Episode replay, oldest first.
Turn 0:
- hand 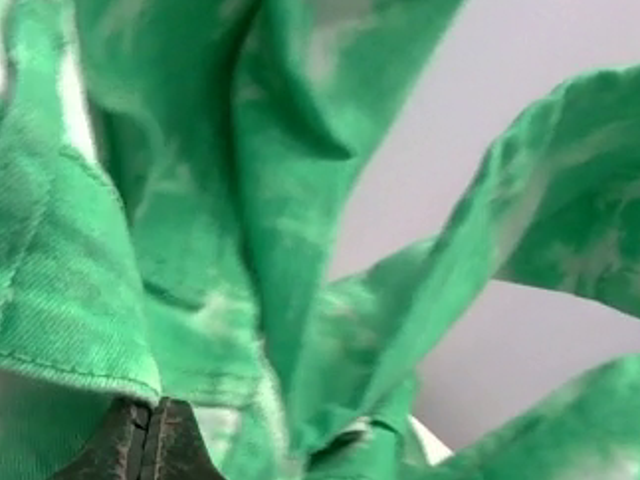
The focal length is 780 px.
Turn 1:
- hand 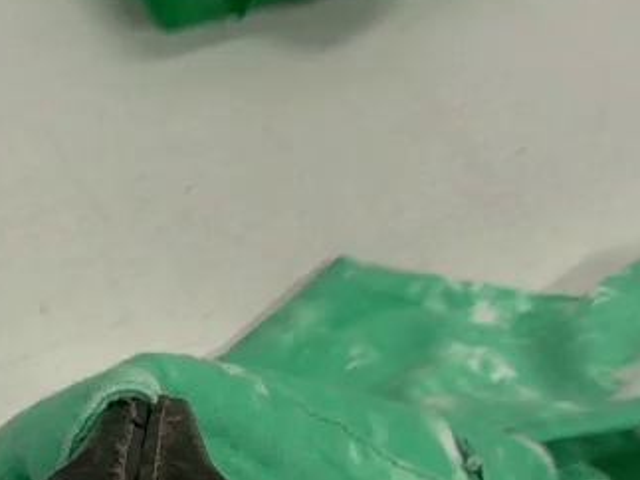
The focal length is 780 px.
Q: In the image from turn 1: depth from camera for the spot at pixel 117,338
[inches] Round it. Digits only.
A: 15
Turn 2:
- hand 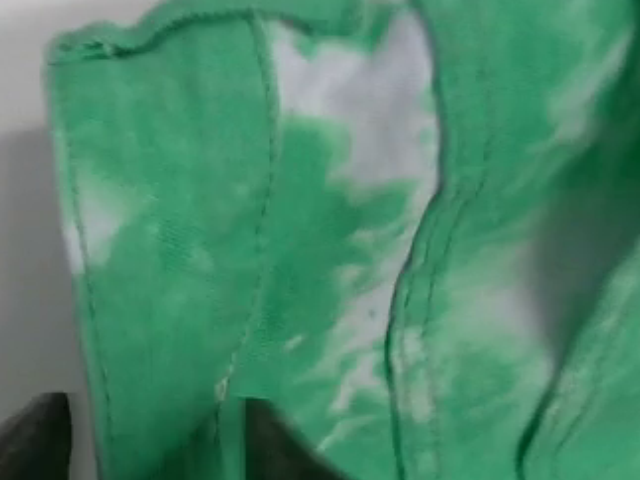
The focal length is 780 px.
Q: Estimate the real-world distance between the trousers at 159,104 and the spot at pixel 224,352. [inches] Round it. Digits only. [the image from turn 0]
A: 3
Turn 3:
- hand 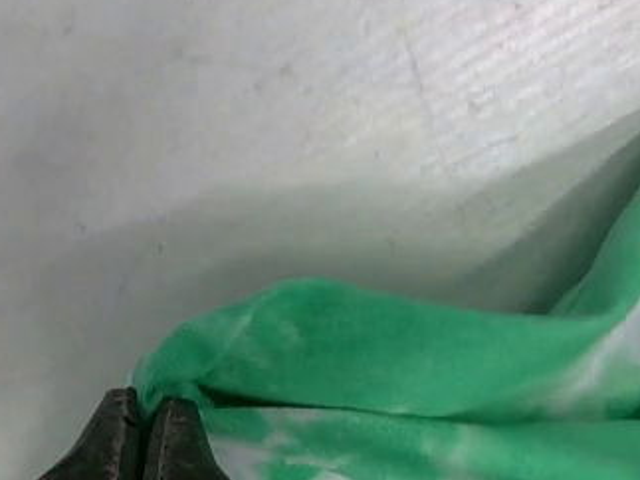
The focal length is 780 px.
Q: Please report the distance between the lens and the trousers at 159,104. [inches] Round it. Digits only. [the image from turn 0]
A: 8
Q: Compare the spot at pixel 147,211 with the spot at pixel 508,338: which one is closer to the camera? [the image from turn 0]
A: spot at pixel 147,211
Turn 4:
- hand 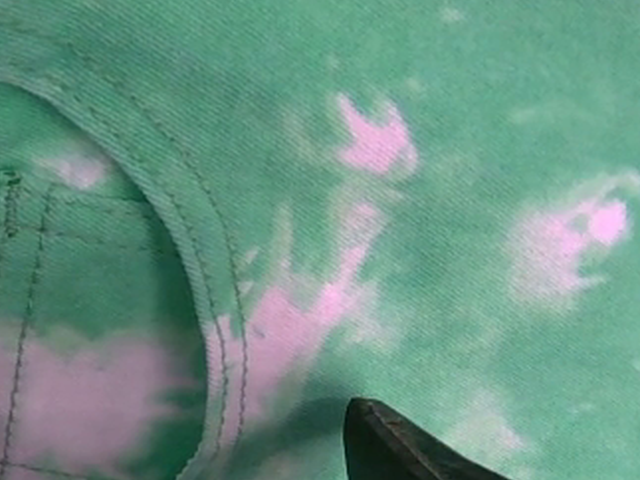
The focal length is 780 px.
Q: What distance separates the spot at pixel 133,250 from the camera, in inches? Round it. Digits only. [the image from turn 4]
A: 5
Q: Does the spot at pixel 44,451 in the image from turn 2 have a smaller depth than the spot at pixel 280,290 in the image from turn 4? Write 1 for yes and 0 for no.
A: 1
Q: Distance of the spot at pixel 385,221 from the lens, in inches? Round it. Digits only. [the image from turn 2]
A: 7
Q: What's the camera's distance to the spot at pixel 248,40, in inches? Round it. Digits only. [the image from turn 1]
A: 20
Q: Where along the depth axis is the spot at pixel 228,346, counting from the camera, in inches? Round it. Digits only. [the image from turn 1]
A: 16
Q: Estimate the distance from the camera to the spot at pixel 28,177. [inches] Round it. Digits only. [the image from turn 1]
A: 16
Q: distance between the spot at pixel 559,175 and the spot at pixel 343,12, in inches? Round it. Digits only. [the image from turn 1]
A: 7
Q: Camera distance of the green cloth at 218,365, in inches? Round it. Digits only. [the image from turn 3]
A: 6
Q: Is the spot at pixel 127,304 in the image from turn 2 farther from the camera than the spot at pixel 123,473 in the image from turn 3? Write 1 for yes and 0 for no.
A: 1
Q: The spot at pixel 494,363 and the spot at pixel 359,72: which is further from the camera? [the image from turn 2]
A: spot at pixel 494,363
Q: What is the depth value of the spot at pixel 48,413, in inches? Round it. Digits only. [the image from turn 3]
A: 7
